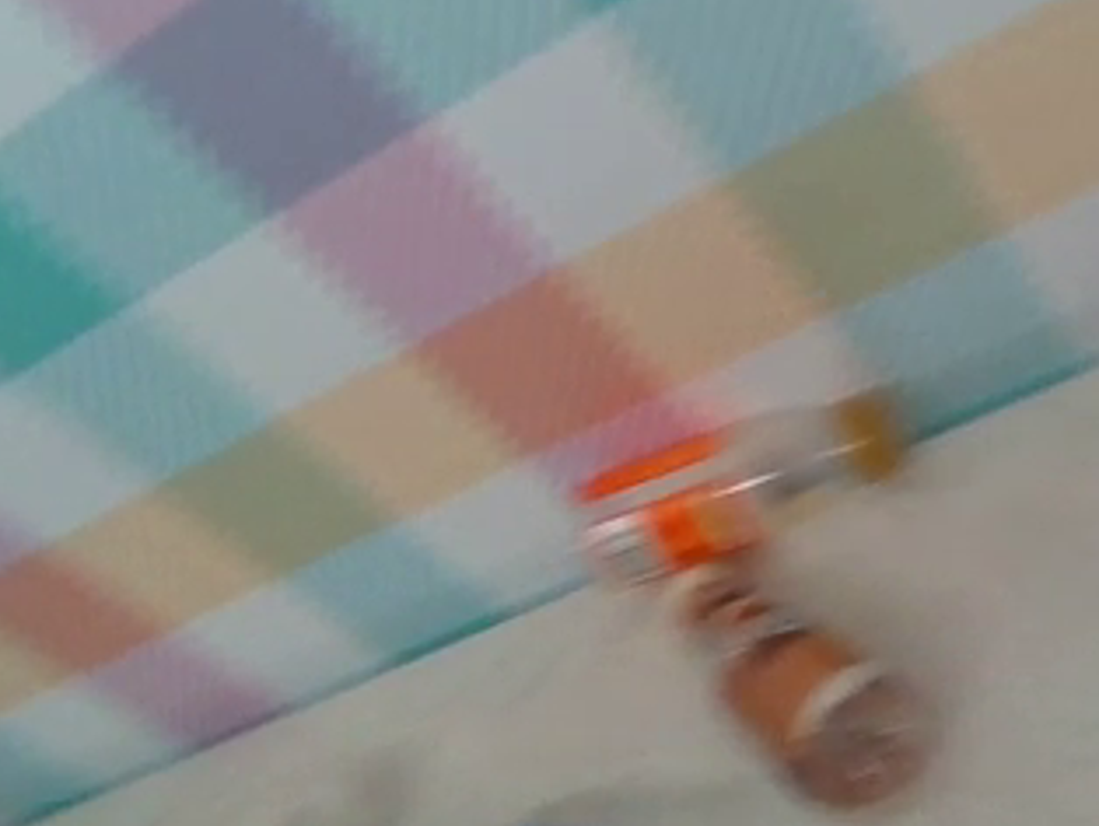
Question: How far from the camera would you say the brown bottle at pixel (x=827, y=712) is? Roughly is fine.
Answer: approx. 51cm

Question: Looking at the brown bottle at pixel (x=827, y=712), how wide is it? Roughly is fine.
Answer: approx. 5cm

